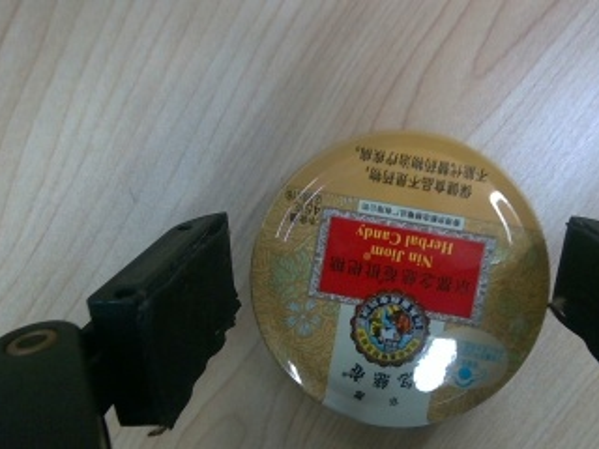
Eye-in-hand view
Q1. How far off is the round candy tin from whoever took this picture?
A1. 0.095 meters

Q2. Grasp planning: width of the round candy tin?
A2. 0.068 meters

